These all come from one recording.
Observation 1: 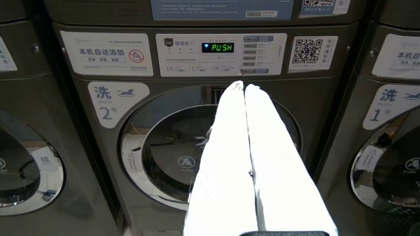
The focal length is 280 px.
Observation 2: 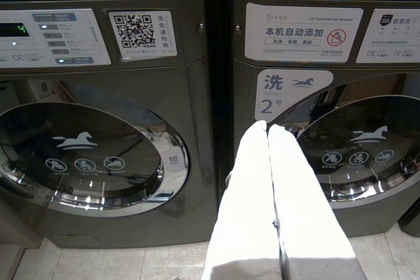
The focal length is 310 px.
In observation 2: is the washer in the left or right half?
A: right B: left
A
